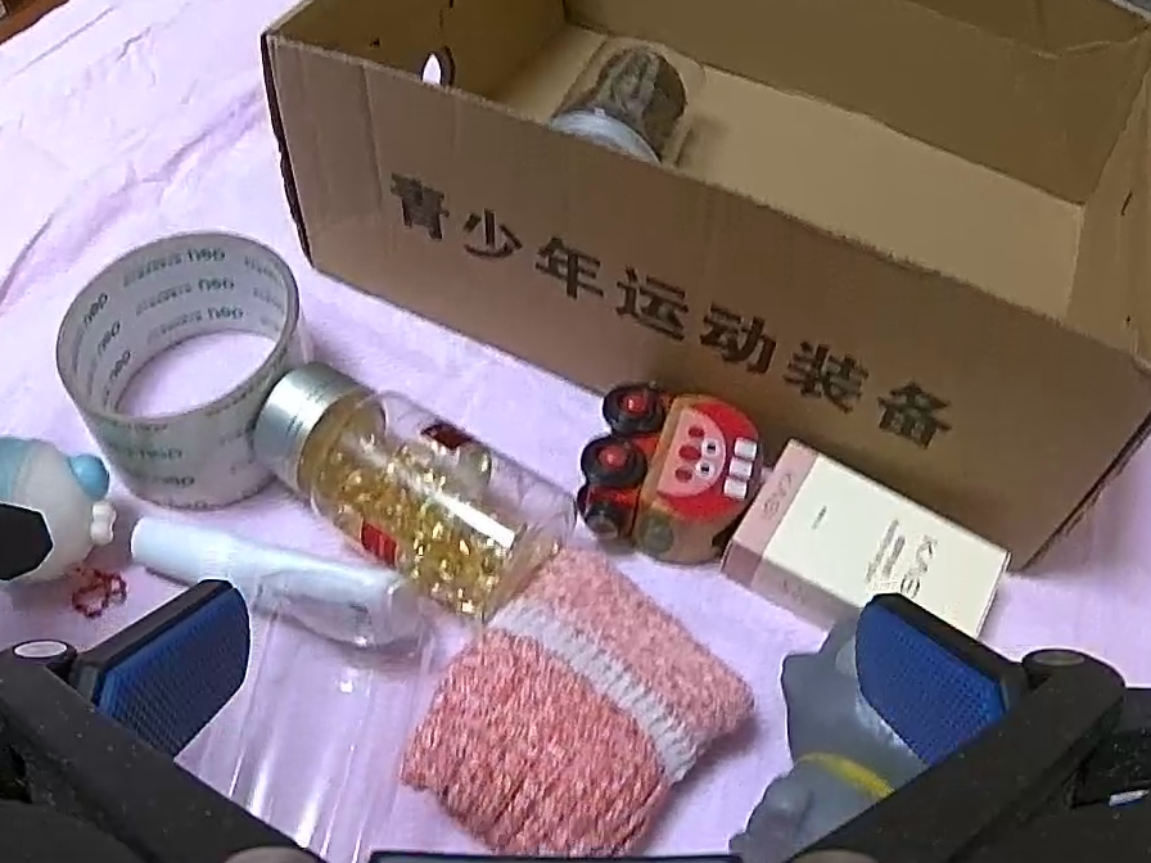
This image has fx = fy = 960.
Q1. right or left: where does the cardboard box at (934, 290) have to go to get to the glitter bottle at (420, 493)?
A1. left

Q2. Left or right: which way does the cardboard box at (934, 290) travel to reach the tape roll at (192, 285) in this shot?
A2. left

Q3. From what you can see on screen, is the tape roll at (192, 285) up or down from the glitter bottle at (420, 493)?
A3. up

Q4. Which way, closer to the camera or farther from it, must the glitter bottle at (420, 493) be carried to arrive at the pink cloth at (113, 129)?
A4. farther

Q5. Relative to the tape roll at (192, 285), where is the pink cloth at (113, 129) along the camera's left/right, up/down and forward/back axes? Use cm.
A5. left by 8.4 cm, up by 8.7 cm and forward by 9.4 cm

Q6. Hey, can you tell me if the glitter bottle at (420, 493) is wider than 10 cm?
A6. no

